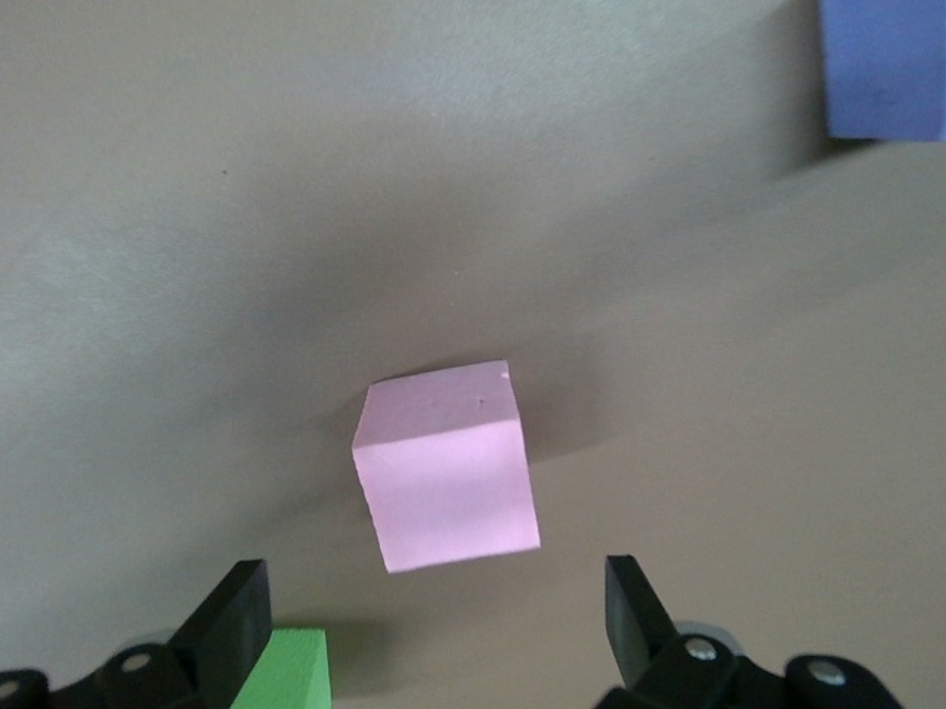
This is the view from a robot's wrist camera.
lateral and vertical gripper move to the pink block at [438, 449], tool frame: Left 0.1 in; up 0.9 in
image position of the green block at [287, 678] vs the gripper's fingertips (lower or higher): Lower
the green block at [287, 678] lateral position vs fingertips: Left 3.4 in
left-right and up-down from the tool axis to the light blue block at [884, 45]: Right 5.5 in; up 6.1 in
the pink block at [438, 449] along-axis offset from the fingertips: 1.5 in
